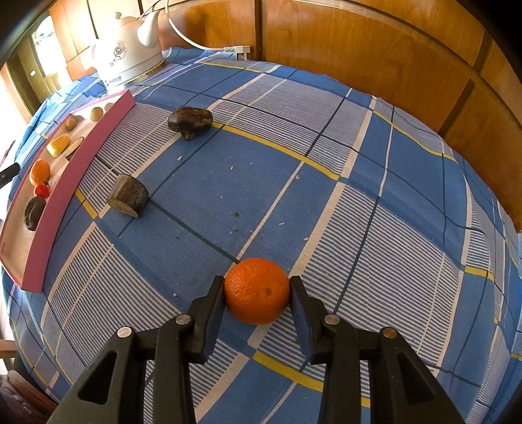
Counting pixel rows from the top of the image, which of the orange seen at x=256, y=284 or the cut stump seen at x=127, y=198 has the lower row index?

the cut stump

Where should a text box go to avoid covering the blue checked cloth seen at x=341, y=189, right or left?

left

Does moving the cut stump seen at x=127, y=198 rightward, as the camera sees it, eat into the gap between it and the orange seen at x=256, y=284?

yes

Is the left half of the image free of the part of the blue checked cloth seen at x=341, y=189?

yes

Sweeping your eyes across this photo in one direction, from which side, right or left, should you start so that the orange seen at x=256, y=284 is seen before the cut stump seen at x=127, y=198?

right

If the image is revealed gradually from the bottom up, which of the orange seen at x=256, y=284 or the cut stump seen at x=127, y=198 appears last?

the cut stump

